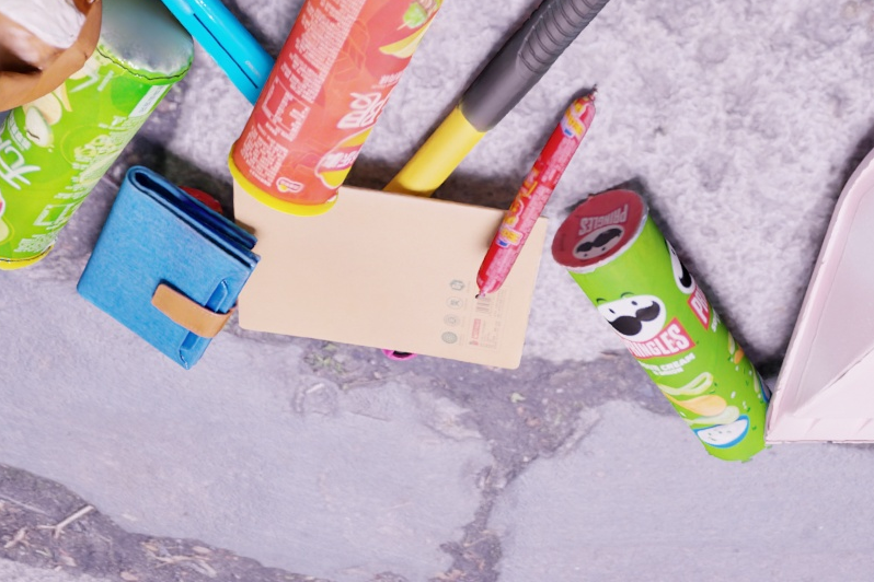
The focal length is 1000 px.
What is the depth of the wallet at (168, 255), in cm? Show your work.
Edges: (104, 221), (235, 306)
Real size ≈ 10.7 cm
Apparent size = √((235 − 104)² + (306 − 221)²) = 156 px
Distance = focal length × real size / apparent size = 1000 × 10.7 / 156 = 68.6 cm
